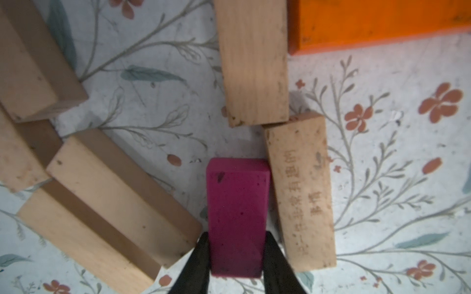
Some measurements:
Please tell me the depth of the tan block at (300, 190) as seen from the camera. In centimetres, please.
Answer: 7.4 centimetres from the camera.
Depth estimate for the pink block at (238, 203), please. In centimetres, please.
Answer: About 7.4 centimetres from the camera.
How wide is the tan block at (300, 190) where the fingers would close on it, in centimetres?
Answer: Around 2.5 centimetres, I'd say.
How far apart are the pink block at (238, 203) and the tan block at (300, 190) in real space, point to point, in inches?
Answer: Roughly 1.1 inches in a straight line.
